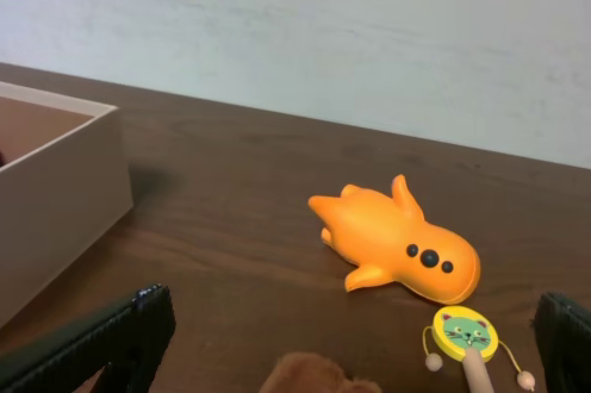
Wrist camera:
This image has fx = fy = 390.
Question: If the gripper were to line up with the brown plush toy, would it shift left or right?
Answer: Left.

Question: Estimate depth: the brown plush toy. (Unit: m)
Answer: 0.190 meters.

